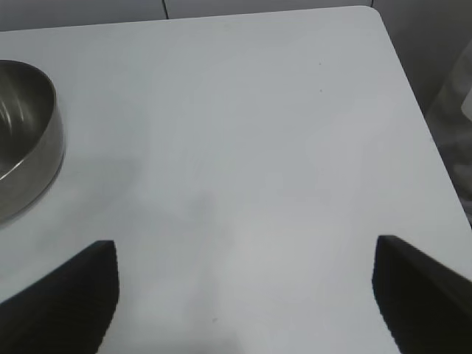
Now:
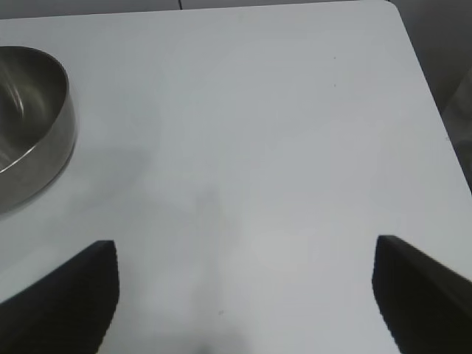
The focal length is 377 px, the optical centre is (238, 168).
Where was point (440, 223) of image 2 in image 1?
[427, 223]
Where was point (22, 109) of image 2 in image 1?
[10, 123]
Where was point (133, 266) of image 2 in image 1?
[126, 276]
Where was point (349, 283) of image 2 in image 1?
[341, 285]
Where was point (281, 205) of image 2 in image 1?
[271, 210]
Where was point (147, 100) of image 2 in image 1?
[136, 110]
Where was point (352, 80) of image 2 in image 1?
[338, 84]
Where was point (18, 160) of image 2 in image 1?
[7, 173]
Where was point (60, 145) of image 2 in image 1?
[49, 157]
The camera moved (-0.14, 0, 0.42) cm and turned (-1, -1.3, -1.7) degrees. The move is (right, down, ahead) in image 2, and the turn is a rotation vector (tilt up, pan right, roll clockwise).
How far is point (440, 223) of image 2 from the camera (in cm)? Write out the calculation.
In image 1: (427, 223)
Lens distortion: small
Without the rotation = (427, 223) rotated by (1, 1.3, 1.7) degrees = (436, 223)
Disparity in x = 436 − 440 = -4 px, too small to triangulate
Estimated depth ≈ 35.4 cm
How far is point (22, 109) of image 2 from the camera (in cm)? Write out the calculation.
In image 1: (10, 123)
Lens distortion: small
Without the rotation = (10, 123) rotated by (1, 1.3, 1.7) degrees = (23, 110)
Disparity in x = 23 − 22 = 1 px, too small to triangulate
Estimated depth ≈ 44.8 cm
